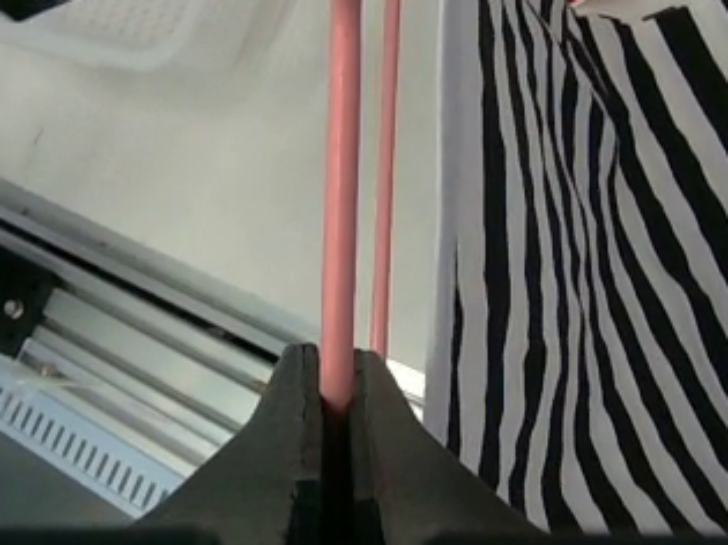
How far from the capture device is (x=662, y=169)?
0.517m

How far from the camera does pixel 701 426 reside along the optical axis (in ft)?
1.615

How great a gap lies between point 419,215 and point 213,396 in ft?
1.510

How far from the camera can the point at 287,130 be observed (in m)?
0.617

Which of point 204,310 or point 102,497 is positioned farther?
point 204,310

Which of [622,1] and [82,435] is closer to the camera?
[622,1]

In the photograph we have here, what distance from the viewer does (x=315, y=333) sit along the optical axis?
0.579 meters

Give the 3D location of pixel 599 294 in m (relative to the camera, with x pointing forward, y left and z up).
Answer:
(0.510, -0.132, -0.012)

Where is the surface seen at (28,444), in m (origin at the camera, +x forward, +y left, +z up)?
(0.639, 0.237, -0.121)

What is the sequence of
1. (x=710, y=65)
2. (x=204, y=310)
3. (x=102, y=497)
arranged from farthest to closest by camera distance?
(x=204, y=310) > (x=710, y=65) > (x=102, y=497)

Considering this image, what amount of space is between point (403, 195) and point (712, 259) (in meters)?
0.188

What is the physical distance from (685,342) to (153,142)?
0.390m

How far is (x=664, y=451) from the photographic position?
0.496m

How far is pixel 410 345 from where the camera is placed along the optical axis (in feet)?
1.809

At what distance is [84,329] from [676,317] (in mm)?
398

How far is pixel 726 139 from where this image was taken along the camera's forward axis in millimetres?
507

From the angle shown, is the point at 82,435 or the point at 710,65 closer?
the point at 710,65

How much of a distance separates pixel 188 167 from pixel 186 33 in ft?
0.424

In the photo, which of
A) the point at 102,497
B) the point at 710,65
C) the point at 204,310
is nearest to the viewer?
the point at 102,497

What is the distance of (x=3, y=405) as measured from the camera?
655 millimetres

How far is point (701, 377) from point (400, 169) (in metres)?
0.218

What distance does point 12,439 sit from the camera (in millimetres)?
646

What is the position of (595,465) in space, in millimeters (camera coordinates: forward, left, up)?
(500, -126, -105)
